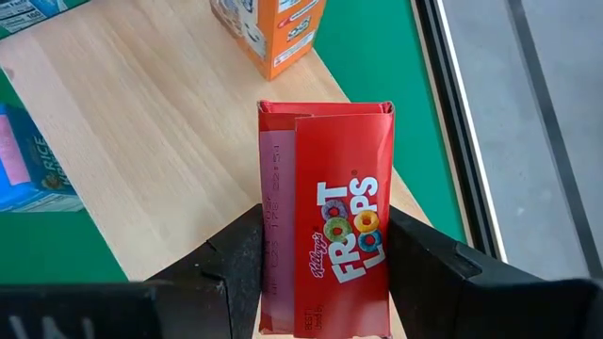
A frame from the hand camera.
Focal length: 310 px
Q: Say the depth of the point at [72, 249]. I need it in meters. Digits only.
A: 0.328
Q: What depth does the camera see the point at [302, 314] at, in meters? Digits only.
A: 0.086
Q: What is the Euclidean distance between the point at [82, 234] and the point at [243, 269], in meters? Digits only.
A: 0.348
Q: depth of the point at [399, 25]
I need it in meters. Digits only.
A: 0.428
